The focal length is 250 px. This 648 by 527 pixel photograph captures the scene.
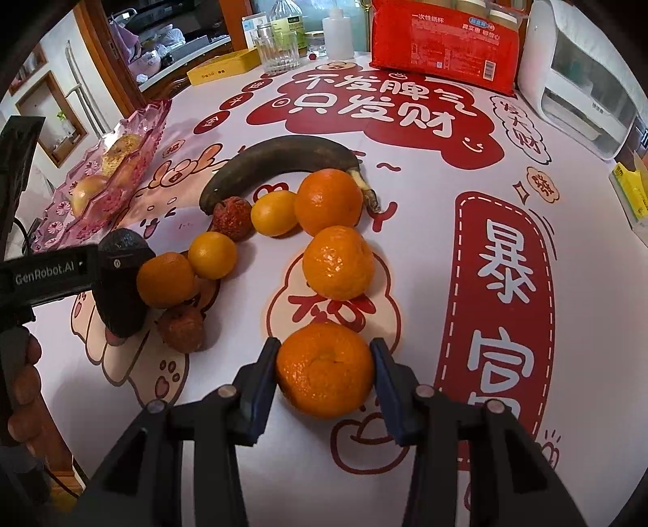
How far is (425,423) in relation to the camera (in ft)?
0.20

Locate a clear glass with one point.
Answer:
(280,50)

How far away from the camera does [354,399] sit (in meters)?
0.09

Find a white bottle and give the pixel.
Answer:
(338, 34)

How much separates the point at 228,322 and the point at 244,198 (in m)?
0.11

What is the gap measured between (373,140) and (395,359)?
0.20 metres

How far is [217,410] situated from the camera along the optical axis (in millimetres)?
65

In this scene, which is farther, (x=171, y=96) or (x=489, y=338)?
(x=171, y=96)

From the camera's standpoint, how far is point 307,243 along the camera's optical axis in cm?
17.0

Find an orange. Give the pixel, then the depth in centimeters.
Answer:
[325,371], 9.1 centimeters

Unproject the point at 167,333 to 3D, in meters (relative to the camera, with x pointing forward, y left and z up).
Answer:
(0.129, 0.097, -0.033)

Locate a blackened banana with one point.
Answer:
(280, 161)

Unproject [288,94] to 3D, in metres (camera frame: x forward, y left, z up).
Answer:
(0.291, 0.054, 0.274)

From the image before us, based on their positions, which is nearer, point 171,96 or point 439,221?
point 439,221

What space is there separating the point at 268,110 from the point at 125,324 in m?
0.30

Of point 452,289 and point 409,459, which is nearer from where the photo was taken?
point 409,459

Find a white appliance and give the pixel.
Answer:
[587,93]

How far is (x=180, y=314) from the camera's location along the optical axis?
0.13m

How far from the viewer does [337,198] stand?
0.14m

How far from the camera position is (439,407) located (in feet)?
0.21

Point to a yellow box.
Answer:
(222, 68)

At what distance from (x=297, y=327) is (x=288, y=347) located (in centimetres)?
4.5

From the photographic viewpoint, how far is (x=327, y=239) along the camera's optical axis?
12.7 cm
